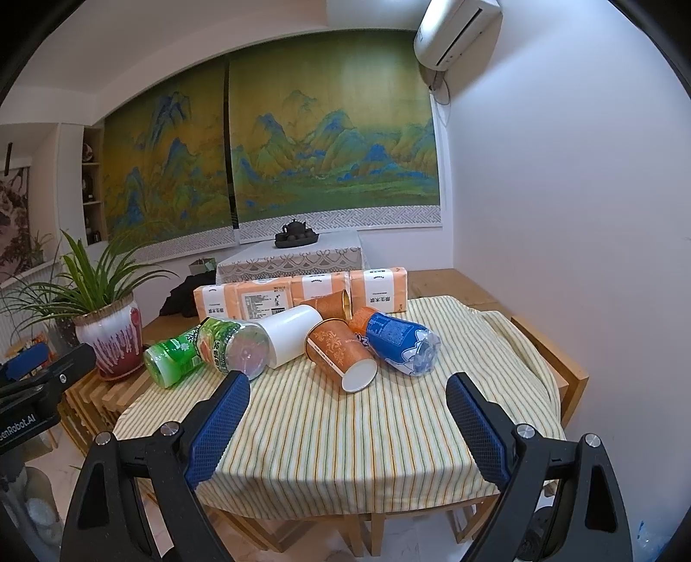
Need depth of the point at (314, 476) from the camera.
approximately 20.6 centimeters
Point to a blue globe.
not in frame
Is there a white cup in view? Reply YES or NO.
YES
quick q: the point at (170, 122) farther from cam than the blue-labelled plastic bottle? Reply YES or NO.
YES
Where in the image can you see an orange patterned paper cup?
(341, 355)
